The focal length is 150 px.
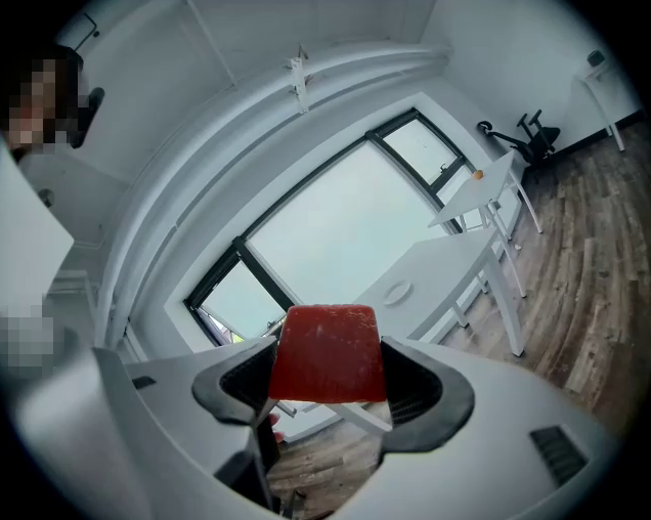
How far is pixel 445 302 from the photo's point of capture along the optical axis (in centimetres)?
35.9

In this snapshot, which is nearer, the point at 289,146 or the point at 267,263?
the point at 289,146

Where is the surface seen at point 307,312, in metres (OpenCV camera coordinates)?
(-0.013, 0.038, 0.107)

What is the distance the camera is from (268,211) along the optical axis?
1.28 meters

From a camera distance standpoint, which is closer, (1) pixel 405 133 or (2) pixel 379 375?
(2) pixel 379 375

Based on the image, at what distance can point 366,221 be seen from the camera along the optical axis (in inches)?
51.83

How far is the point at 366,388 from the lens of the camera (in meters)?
0.07

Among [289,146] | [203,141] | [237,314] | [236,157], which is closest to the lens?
[203,141]

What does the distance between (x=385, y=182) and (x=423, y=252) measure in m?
0.91

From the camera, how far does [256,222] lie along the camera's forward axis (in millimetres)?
1286

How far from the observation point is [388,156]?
1.27 metres

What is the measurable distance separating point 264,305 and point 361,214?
127.9cm

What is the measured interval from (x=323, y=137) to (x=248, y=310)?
5.657 ft

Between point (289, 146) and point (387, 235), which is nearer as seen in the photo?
point (289, 146)

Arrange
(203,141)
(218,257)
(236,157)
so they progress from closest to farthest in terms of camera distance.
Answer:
1. (203,141)
2. (236,157)
3. (218,257)

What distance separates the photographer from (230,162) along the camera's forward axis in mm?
847

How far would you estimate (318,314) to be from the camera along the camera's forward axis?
0.11 m

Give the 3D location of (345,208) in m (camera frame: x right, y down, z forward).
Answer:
(0.176, -0.458, 1.324)

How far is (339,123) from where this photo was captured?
1012 mm

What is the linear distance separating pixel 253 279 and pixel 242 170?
95.4 cm

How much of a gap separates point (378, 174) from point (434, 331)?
1.45m

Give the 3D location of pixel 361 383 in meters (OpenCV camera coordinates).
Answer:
(0.022, 0.073, 0.076)

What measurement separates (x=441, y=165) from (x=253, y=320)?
264.6 cm
